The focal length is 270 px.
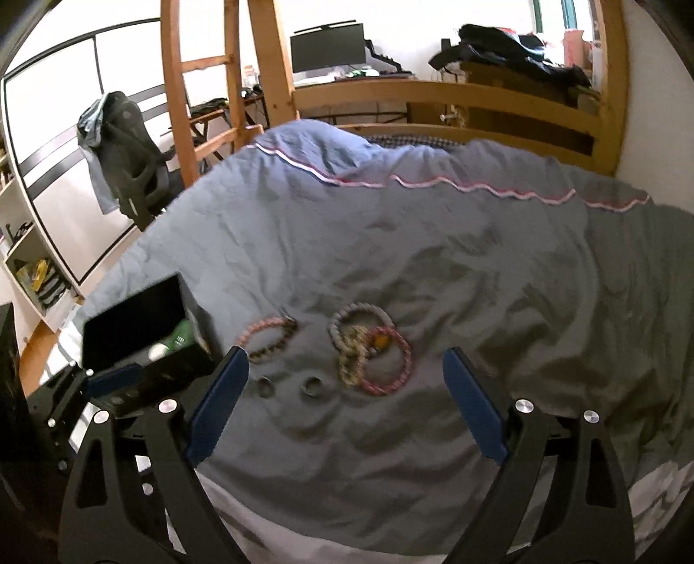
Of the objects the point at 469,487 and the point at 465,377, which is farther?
the point at 469,487

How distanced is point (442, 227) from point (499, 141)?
1.772ft

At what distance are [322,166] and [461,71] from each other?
613mm

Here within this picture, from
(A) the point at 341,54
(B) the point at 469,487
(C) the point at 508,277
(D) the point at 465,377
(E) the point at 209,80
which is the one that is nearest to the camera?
(D) the point at 465,377

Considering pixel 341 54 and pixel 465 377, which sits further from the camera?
pixel 341 54

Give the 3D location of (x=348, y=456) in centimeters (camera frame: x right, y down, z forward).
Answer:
(0.1, 14.7, 19.1)

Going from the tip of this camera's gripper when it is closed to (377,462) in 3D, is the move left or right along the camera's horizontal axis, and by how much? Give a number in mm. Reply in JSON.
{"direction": "right", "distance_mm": 23}

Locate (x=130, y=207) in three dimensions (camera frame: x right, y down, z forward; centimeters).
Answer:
(-120.2, -41.2, 109.0)

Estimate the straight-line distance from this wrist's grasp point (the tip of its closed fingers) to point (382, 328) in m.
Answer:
0.15

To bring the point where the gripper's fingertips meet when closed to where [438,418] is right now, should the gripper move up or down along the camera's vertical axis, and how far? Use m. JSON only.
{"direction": "down", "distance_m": 0.081}

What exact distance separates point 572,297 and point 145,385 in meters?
0.49

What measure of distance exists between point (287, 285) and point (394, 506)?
276 mm

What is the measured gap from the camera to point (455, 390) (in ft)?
0.32

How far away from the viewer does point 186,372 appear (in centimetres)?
24.1

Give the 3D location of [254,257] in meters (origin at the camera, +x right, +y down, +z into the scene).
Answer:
(-0.134, -0.035, 0.372)

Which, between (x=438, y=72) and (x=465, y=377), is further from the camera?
(x=438, y=72)

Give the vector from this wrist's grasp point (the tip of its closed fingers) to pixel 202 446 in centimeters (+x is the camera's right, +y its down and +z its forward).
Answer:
(-4.6, 1.5, -6.6)

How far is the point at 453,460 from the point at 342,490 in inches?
3.70

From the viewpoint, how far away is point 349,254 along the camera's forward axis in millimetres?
351

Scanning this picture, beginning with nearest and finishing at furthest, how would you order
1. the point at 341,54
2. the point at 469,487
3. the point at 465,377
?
the point at 465,377 < the point at 469,487 < the point at 341,54

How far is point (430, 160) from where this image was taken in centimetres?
49.9

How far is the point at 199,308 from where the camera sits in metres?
0.33

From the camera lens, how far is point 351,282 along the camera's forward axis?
32.3 centimetres

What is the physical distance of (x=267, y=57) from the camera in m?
0.58

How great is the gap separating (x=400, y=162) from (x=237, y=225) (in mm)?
338

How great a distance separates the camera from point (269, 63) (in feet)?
1.98

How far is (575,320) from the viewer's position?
0.21 m
